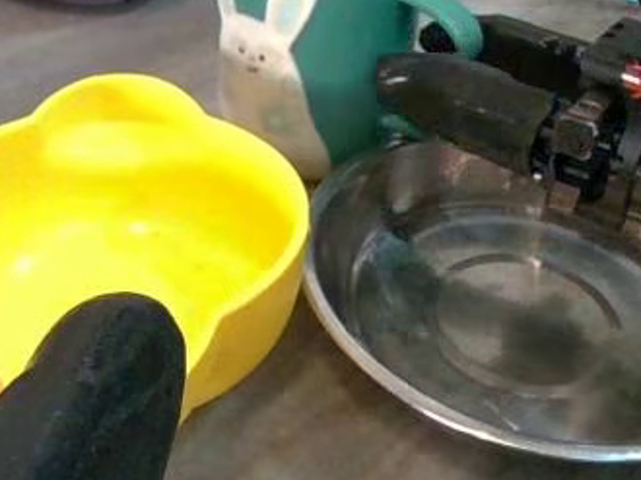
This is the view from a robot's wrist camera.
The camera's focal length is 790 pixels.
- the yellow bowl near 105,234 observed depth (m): 0.268
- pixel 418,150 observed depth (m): 0.303
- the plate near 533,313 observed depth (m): 0.281
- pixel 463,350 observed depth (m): 0.265
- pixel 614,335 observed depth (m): 0.273
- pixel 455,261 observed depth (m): 0.296
